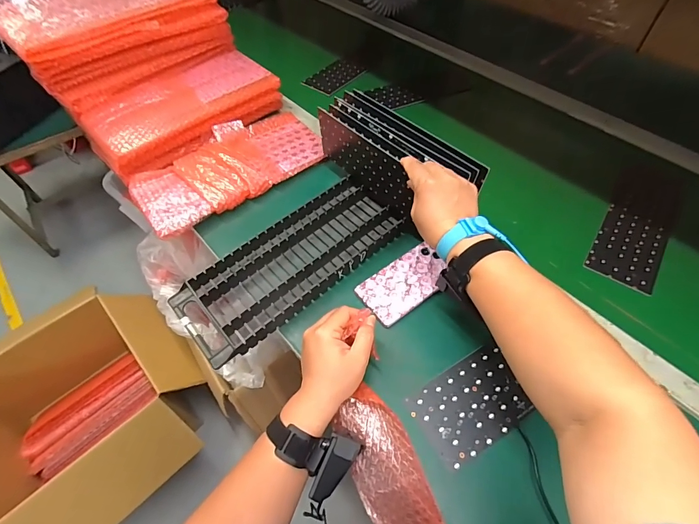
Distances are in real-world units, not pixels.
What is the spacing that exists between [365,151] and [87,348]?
1.119 m

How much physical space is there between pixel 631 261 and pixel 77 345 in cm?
140.6

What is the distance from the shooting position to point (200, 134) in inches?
27.95

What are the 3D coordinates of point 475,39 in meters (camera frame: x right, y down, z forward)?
(0.437, -0.773, 1.270)

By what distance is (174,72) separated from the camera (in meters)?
0.741

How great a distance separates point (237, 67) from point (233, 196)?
13.65 inches

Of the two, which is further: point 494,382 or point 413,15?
point 413,15

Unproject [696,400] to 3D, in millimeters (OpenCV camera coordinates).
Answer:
(416, 166, 438)

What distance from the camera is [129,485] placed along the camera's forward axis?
2.996 ft

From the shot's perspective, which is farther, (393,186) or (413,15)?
(413,15)

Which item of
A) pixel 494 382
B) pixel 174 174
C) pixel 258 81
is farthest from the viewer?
pixel 258 81

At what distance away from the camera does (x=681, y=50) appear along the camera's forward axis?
857 millimetres

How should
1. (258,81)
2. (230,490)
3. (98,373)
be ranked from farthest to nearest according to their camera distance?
(98,373), (258,81), (230,490)

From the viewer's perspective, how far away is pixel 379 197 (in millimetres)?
600

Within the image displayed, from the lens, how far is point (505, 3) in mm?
1172

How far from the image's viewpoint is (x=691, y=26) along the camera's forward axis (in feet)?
2.695

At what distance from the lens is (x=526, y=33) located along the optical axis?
3.927 ft

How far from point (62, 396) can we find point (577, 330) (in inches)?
55.49

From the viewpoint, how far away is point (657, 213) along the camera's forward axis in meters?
0.613

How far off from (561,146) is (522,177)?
0.166 metres

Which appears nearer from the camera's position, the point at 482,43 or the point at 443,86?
the point at 443,86

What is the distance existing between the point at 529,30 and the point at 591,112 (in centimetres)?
57.5

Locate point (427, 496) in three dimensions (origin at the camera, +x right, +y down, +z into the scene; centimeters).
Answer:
(8.2, 24.7, 38.5)
